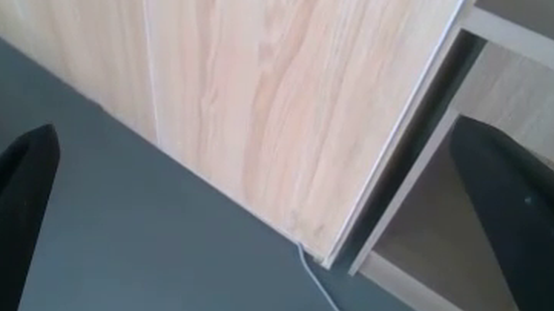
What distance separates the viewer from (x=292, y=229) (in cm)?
101.1

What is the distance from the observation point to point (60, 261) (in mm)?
984

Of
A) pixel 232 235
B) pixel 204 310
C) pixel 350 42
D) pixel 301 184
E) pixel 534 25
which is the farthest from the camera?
pixel 232 235

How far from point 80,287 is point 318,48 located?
66.1 cm

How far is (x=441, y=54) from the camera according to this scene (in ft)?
1.951

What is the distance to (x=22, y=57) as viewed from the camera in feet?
4.102

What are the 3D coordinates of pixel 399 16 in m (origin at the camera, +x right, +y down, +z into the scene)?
(0.134, -0.152, 0.583)

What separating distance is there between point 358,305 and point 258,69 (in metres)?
0.563

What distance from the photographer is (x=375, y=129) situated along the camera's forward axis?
0.716 meters

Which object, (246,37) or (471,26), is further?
(246,37)

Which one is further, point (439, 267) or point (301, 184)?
point (439, 267)

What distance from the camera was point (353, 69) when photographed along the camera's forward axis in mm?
665

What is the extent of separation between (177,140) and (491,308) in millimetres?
669

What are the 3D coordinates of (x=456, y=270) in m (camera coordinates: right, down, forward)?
(0.338, 0.220, 1.016)

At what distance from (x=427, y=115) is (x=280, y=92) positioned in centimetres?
20.6

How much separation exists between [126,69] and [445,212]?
70.0 centimetres

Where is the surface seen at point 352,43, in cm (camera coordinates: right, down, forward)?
(9.1, -13.5, 63.9)

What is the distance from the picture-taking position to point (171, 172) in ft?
3.766

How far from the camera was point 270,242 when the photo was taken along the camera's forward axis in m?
1.099

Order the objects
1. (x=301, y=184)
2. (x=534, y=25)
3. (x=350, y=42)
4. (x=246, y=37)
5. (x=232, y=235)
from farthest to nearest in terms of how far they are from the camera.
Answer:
1. (x=232, y=235)
2. (x=301, y=184)
3. (x=246, y=37)
4. (x=350, y=42)
5. (x=534, y=25)

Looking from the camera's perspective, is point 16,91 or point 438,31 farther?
point 16,91

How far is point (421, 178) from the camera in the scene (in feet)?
2.626

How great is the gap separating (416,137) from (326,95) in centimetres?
14.4
